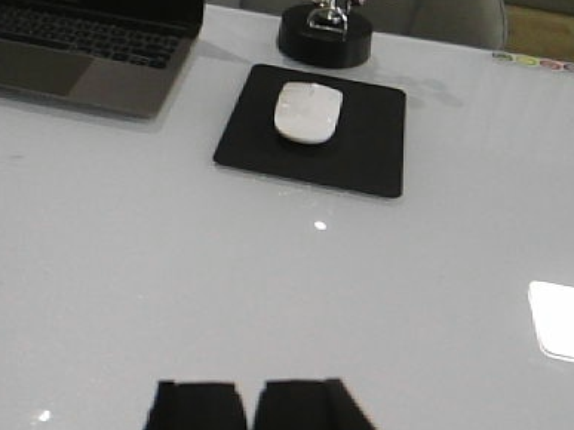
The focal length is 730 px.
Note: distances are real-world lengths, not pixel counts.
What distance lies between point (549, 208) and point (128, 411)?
40.8cm

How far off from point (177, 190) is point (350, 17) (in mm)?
367

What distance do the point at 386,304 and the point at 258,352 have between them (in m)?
0.105

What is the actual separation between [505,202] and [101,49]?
41.9cm

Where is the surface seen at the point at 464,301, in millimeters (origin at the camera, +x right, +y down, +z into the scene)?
(125, 62, 525)

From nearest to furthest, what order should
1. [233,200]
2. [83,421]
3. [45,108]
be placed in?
1. [83,421]
2. [233,200]
3. [45,108]

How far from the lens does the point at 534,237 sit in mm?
601

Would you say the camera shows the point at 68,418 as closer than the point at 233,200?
Yes

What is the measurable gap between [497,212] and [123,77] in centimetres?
36.6

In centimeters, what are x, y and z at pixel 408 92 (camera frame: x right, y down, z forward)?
(12.7, -12.8, 78.5)

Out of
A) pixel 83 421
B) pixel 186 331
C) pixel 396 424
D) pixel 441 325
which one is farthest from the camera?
pixel 441 325

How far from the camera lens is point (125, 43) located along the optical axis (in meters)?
0.762

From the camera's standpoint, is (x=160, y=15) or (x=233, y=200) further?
(x=160, y=15)

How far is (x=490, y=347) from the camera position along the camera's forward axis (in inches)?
19.32

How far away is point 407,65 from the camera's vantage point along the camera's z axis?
0.840 m

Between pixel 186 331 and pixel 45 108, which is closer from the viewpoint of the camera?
pixel 186 331

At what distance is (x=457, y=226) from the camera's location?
0.599 m

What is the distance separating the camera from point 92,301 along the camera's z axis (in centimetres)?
46.9

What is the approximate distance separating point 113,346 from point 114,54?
0.392 meters

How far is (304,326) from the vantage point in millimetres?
480

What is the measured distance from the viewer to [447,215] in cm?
61.0

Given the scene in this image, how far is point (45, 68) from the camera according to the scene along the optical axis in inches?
27.34

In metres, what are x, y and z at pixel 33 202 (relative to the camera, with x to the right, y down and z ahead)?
(-0.192, -0.010, 0.543)
